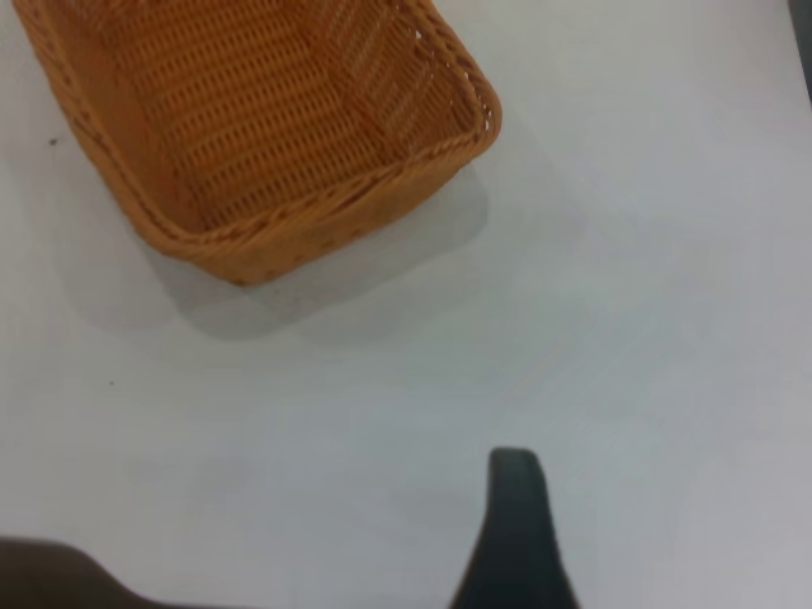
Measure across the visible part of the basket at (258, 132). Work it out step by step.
Actual size ≈ 20.7 cm
Opposite edges: (80, 142), (491, 142)
Size in pixels = 491 - 80 = 411 px
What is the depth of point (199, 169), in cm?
47.7
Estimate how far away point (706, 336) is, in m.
0.462
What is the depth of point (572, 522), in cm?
40.8
